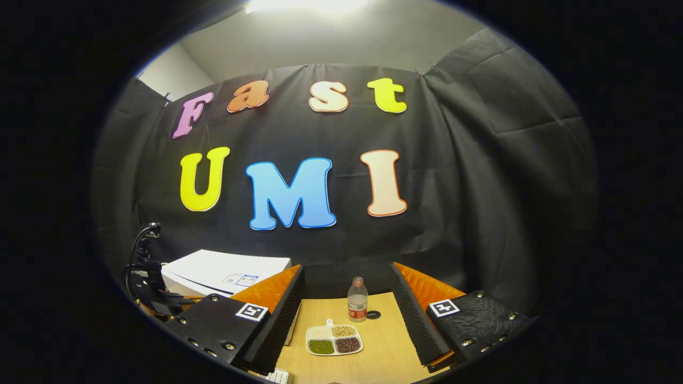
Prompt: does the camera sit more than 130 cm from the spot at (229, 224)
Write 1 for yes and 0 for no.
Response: 0

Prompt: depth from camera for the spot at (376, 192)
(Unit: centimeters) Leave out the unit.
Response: 66.2

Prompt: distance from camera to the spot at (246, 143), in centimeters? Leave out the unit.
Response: 59.4

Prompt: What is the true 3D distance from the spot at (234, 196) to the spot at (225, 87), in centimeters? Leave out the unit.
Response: 70.3

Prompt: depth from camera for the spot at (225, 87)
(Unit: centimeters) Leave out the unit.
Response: 56.5

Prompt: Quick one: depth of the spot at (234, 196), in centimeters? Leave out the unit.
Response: 58.5

